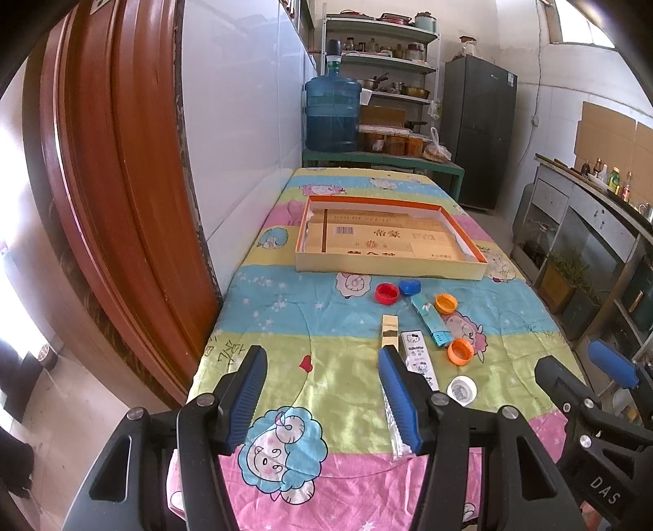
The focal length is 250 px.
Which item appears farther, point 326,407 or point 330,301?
point 330,301

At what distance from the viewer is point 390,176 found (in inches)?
31.17

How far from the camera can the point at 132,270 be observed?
0.18 metres

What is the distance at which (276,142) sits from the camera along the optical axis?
0.56 m

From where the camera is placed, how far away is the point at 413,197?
0.63 meters

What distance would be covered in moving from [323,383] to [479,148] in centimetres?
233.5

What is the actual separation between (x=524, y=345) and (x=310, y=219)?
0.43 meters

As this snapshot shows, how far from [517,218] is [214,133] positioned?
2.10 meters

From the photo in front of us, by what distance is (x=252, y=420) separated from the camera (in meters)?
0.19

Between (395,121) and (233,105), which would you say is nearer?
(233,105)

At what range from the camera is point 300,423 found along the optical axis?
0.19 meters

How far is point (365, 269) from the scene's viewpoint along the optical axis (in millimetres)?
347

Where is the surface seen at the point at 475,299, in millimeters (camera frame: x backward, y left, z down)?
(-318, -222, 20)

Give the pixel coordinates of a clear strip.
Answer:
[393,425]

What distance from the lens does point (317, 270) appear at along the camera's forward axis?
350 mm

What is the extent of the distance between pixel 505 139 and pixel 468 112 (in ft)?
1.50

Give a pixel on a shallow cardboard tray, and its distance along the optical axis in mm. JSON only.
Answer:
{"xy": [392, 272], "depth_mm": 349}

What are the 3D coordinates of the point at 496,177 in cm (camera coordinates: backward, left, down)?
(-177.4, -161.8, -100.9)

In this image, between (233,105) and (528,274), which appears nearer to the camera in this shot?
(233,105)
